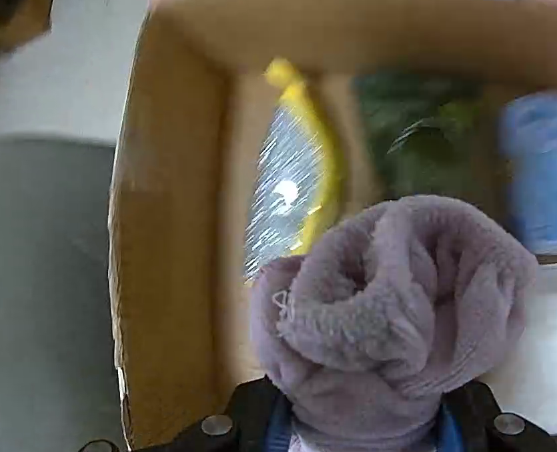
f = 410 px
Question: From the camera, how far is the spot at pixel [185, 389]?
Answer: 243 millimeters.

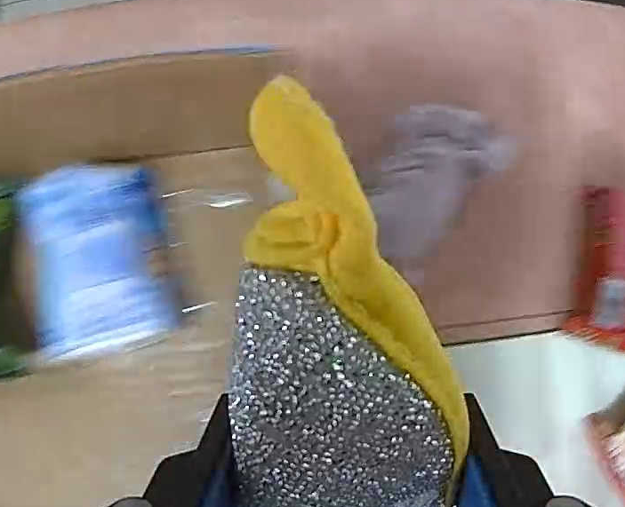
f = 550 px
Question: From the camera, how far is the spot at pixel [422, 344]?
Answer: 96 millimeters.

